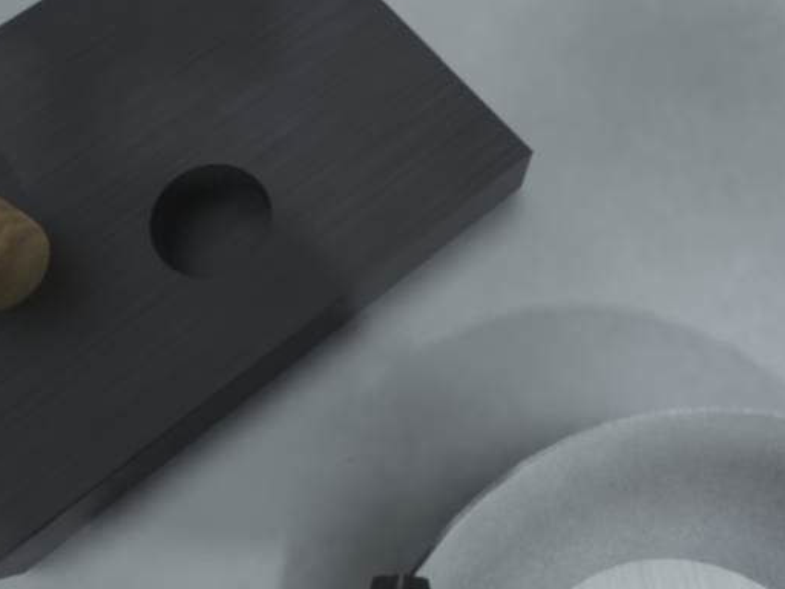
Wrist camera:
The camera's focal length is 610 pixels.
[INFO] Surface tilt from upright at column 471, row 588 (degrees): 48
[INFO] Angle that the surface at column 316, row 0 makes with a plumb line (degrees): 90
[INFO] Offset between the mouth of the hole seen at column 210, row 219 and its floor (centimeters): 1.4
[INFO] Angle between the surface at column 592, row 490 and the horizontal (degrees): 43
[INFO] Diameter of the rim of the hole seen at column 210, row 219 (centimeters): 3.4
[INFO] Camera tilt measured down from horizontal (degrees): 73
